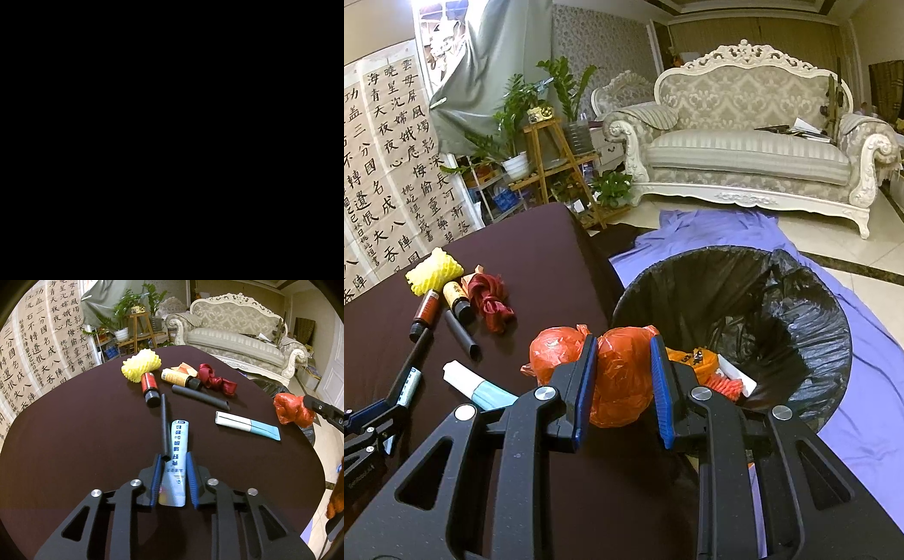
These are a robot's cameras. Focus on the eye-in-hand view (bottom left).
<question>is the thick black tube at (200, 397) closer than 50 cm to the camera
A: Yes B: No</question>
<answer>A</answer>
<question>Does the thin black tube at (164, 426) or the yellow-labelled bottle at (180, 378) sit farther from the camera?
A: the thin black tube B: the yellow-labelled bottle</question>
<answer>B</answer>
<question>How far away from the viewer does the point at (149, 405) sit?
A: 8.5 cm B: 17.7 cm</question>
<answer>B</answer>
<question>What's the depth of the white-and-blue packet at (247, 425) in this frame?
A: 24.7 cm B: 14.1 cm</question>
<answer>B</answer>
